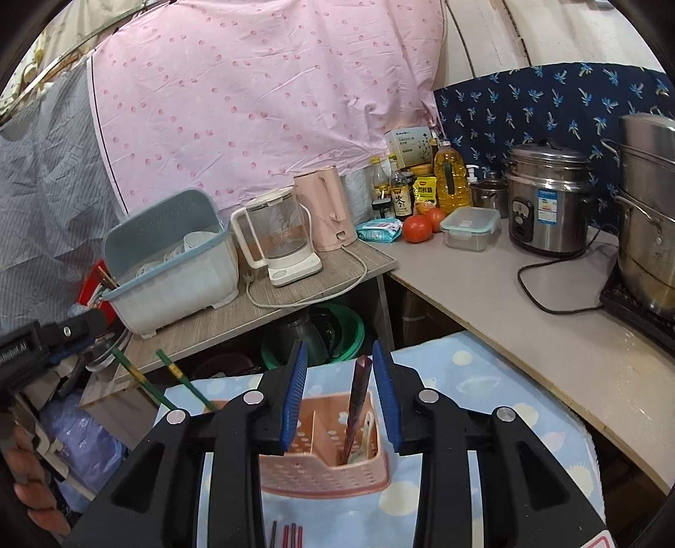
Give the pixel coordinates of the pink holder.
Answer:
(323, 460)

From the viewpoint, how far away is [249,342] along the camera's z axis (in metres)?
0.856

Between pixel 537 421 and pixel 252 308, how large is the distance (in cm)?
60.6

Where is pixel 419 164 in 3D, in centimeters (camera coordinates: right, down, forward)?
(33.7, -49.9, 97.9)

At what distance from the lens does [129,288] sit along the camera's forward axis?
1.626ft

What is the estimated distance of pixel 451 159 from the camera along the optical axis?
0.686 meters

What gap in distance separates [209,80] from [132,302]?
2.334ft

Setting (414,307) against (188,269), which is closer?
(188,269)

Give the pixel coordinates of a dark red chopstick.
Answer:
(357, 405)

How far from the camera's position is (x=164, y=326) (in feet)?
2.052

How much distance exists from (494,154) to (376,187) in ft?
1.650

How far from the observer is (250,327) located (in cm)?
54.9

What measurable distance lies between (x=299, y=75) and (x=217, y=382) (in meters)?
0.958

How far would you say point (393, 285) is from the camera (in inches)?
31.54

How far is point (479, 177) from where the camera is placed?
34.64 inches

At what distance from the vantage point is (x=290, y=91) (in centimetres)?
69.7

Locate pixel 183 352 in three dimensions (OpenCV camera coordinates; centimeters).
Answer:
(-35.7, 15.8, 50.7)

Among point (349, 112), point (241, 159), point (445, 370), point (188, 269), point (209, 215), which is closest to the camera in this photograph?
point (445, 370)

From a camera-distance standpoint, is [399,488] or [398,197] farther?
[398,197]
